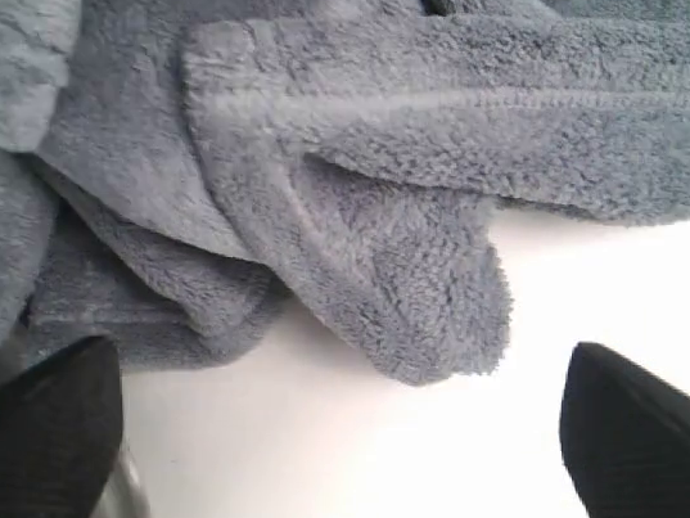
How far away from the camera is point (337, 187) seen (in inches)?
6.80

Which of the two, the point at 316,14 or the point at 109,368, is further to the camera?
the point at 316,14

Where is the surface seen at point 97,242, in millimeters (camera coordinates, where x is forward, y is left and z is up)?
(224, 88, 6)

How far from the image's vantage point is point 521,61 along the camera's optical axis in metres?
0.162

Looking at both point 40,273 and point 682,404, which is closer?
point 682,404

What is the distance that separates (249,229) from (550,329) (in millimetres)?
119

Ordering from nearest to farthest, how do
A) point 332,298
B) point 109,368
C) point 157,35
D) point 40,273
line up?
point 109,368 → point 157,35 → point 332,298 → point 40,273

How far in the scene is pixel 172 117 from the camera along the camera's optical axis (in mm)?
150

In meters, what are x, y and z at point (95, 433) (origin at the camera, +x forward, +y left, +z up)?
(0.110, 0.043, -0.030)

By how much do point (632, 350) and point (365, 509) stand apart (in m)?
0.108

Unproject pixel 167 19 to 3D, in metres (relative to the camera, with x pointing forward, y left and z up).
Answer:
(0.146, 0.041, 0.056)

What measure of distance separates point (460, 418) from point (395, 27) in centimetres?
13.5

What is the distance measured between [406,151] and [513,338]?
96 millimetres

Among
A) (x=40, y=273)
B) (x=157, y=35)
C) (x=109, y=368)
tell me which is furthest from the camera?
(x=40, y=273)

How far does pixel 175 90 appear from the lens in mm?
148

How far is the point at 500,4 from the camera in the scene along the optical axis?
0.162m

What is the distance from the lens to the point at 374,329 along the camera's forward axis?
18.7 centimetres

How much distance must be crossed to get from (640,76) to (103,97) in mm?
139

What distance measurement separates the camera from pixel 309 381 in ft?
0.740

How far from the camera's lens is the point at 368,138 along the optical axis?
0.520 ft

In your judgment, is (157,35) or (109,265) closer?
(157,35)

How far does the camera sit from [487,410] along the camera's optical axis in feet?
0.736
